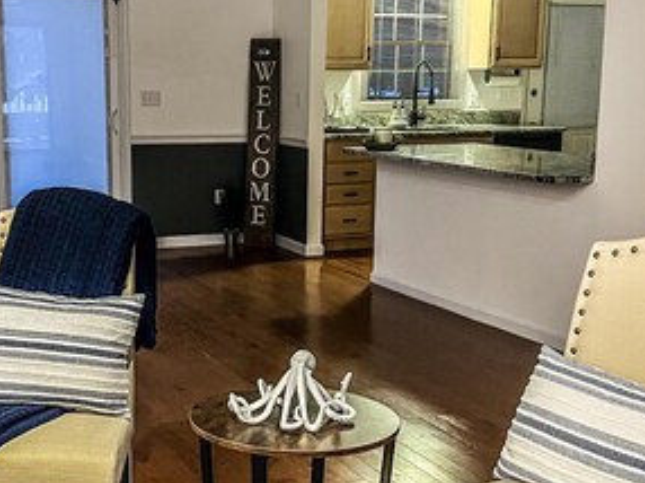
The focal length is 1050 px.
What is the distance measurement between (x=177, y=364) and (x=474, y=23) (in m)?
4.92

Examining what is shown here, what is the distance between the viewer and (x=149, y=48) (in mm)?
7715

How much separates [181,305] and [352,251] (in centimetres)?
217

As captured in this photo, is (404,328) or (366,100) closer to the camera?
(404,328)

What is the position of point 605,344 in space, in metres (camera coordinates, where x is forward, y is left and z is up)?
(2.37, -0.62, -0.23)

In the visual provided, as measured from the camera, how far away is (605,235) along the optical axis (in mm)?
5016

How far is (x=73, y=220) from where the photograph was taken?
2.97 meters

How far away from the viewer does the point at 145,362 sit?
4835mm

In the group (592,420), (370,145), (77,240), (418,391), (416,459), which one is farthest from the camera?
(370,145)

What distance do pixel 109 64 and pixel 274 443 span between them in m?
5.92

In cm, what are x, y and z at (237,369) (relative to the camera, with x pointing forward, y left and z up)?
(478, 39, -59)

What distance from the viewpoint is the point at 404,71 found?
878cm

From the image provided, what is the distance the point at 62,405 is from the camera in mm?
2661

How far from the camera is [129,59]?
301 inches

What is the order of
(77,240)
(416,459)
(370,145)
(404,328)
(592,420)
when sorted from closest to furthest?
1. (592,420)
2. (77,240)
3. (416,459)
4. (404,328)
5. (370,145)

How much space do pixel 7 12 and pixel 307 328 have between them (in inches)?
136

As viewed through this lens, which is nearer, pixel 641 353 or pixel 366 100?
pixel 641 353

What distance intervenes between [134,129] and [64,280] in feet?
16.4

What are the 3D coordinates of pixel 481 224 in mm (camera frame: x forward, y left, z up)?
(5798, -855, 89)

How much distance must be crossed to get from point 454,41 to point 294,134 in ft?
6.29

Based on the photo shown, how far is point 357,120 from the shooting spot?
856 cm

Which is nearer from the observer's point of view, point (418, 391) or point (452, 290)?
point (418, 391)

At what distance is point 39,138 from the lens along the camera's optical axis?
296 inches
